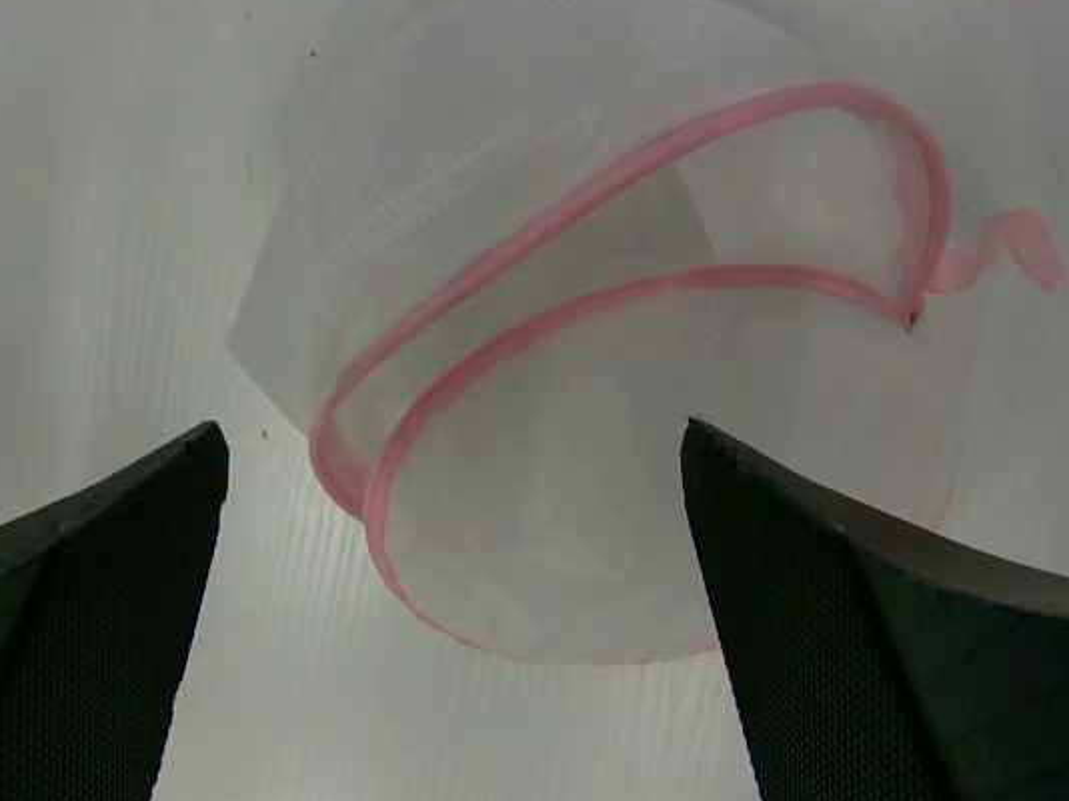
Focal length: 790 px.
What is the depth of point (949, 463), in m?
0.244
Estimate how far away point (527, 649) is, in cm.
27.3
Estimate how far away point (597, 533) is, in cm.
26.5
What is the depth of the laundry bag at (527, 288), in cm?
26.1
